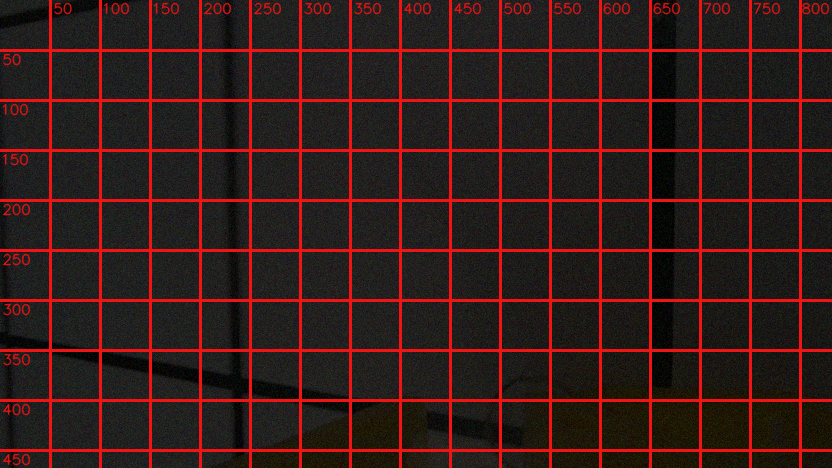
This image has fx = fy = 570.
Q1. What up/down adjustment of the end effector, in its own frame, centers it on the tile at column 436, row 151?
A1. Jog 3.2 centimetres up.

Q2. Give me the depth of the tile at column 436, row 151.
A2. Roughly 11.5 centimetres from the viewpoint.

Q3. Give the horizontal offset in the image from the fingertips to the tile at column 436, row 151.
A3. About 0.8 centimetres left.

